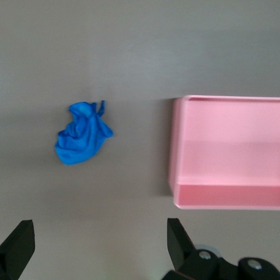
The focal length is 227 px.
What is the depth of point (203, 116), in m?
0.53
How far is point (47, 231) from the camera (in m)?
0.61
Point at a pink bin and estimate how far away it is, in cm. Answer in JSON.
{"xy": [236, 204], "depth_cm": 49.4}
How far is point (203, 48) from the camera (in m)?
0.50
